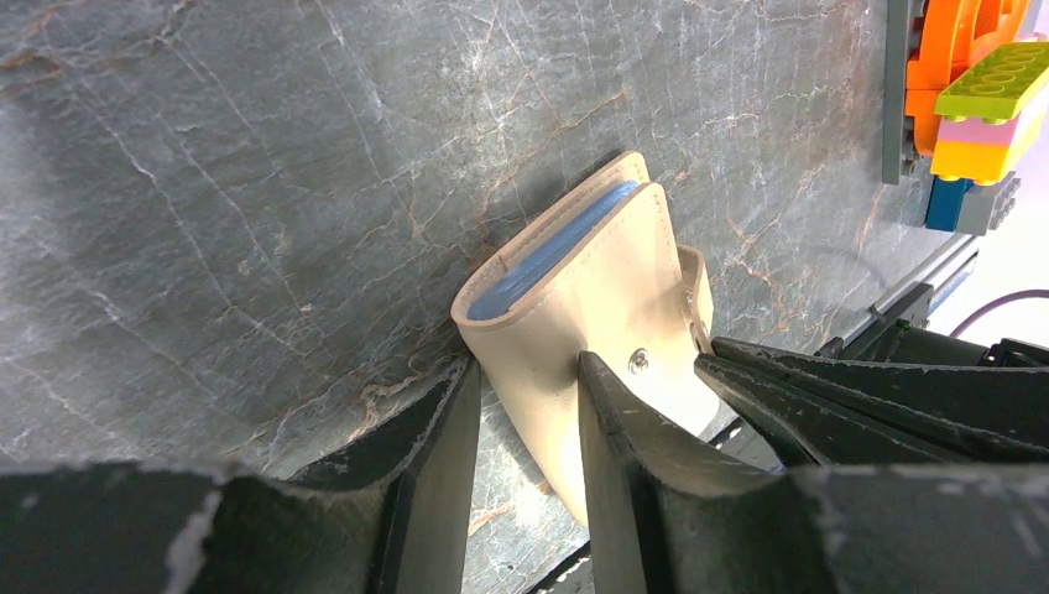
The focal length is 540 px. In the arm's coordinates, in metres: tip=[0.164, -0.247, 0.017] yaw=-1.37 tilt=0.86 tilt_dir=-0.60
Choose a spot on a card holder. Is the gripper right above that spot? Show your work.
Card holder: at (605, 280)
Where the gripper would land: (525, 365)
Error right in the image: about 0.018 m
Error up in the image: about 0.024 m
Image right, in the arm's axes = (cos(yaw), sin(yaw)) = (cos(-1.37), sin(-1.37)) = (0.199, -0.980)
Image up, in the arm's axes = (-sin(yaw), cos(yaw)) = (0.980, 0.199)
Move = error right * image right + error up * image up = 0.018 * (0.199, -0.980) + 0.024 * (0.980, 0.199) = (0.027, -0.013) m
Goal = tip + move = (0.164, -0.247) + (0.027, -0.013) = (0.191, -0.260) m
Distance to move = sqrt(0.027^2 + (-0.013)^2) = 0.030 m
Lined up (within 0.02 m)? 0.030 >= 0.02, so no
